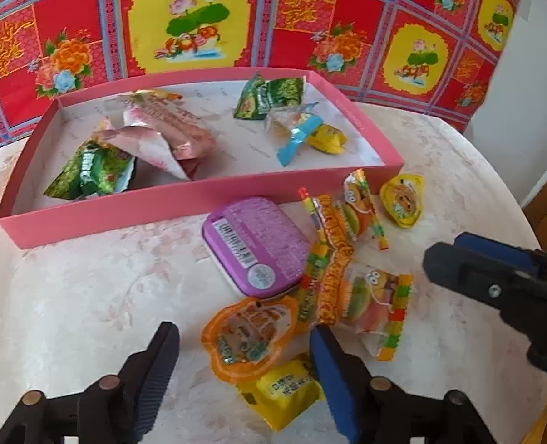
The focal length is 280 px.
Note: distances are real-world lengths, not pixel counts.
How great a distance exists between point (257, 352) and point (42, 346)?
114mm

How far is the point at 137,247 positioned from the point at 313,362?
0.370 feet

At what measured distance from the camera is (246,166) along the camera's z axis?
203 millimetres

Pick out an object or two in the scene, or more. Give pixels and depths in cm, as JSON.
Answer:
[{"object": "orange jelly cup", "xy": [247, 336], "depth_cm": 10.8}, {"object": "burger gummy packs", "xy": [367, 304], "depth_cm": 12.4}, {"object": "pink box", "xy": [180, 211], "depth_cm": 15.7}, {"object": "yellow packet", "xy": [285, 393], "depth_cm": 9.3}, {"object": "purple tin", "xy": [258, 246], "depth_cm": 13.9}]

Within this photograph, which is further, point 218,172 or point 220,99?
point 220,99

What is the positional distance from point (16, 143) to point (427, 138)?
0.490 meters

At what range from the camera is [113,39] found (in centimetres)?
18.8

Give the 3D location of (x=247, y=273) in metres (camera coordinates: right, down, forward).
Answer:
(-0.012, 0.024, 0.128)

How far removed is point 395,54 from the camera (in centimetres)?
29.3

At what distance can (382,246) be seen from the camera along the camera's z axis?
0.166 meters

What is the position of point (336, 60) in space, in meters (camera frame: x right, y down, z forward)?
(0.079, -0.196, 0.288)

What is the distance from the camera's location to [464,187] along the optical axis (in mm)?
261

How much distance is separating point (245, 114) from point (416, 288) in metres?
0.201

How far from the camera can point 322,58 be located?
0.928 ft

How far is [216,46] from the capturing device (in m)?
0.237

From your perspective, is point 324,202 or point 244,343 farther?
point 324,202

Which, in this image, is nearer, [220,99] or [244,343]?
[244,343]

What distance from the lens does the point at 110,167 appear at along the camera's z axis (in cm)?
14.0
